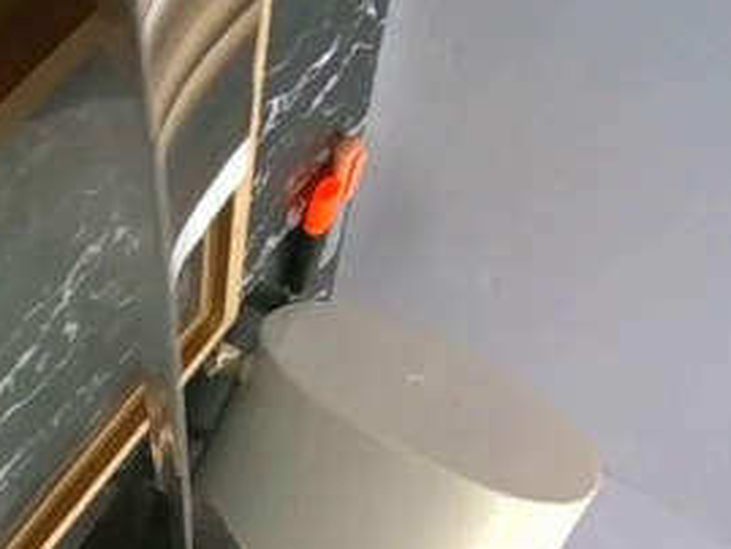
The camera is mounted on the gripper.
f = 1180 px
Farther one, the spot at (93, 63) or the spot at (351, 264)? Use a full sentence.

Given the spot at (93, 63) and the spot at (351, 264), the farther one from the lens is the spot at (351, 264).

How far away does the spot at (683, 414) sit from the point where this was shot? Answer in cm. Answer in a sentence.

The camera's distance to the spot at (683, 414) comes out to 91.4 cm.

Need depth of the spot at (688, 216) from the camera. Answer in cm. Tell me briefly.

The depth of the spot at (688, 216) is 76.9 cm.

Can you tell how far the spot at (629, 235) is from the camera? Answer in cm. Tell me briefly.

The camera depth at the spot at (629, 235) is 80.6 cm.

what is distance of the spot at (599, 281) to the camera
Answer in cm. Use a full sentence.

From the lens, the spot at (599, 281) is about 85.3 cm away.

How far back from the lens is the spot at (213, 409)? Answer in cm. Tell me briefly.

The depth of the spot at (213, 409) is 75.1 cm.

